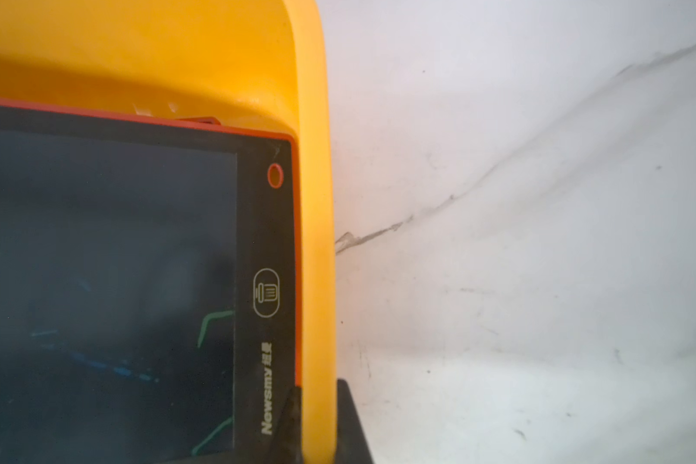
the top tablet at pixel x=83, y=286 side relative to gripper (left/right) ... left
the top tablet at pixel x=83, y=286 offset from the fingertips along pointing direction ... 1.8cm
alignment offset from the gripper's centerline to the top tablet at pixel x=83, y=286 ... 7.7cm to the left, 3.2cm up
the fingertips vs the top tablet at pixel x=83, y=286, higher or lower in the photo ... lower
